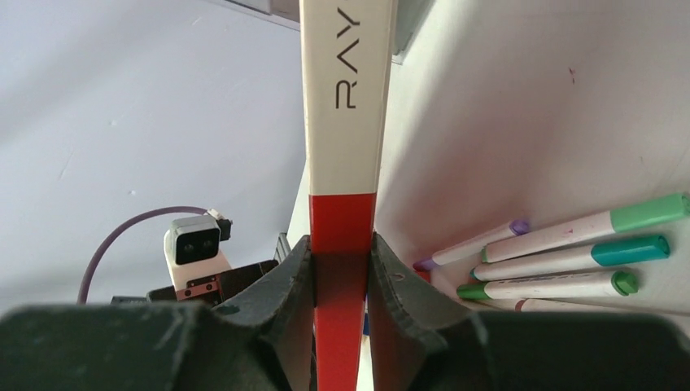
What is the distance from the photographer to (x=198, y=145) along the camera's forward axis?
68.1 cm

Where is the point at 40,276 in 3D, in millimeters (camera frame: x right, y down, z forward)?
(-598, 152, 681)

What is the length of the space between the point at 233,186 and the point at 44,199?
32.7cm

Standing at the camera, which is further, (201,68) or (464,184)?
(201,68)

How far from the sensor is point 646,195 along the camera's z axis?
0.181 meters

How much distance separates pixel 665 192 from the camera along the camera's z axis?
17.4 cm

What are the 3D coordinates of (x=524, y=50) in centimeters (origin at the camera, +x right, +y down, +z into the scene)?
(13.5, -11.2, 26.3)

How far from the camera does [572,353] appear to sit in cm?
3.1

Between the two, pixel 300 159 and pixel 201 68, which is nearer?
pixel 201 68

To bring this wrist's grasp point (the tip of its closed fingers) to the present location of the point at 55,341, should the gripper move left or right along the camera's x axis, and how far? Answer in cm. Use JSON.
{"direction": "left", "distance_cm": 2.5}

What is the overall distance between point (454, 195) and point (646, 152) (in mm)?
143

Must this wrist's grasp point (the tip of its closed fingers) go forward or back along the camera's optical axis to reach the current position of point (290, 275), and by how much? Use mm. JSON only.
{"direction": "back", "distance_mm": 54}

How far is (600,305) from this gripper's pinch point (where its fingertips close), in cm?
15.6

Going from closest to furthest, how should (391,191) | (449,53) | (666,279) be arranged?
(666,279), (449,53), (391,191)

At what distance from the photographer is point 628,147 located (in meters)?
0.191

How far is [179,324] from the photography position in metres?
0.033

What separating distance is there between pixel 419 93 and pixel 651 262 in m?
0.262

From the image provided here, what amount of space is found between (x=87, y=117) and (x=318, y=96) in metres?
0.675

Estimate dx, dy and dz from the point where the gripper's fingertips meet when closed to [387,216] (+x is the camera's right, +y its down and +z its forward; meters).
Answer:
(0.050, 0.002, 0.257)

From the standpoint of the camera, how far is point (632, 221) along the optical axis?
6.90 inches

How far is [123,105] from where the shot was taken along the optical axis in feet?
1.985

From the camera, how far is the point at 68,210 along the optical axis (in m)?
0.646

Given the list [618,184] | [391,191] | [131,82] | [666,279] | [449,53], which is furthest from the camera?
[131,82]

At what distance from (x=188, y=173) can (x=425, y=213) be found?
53.2 centimetres

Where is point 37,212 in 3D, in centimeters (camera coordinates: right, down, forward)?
(-55.8, 2.4, 62.9)

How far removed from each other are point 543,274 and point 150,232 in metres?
0.725
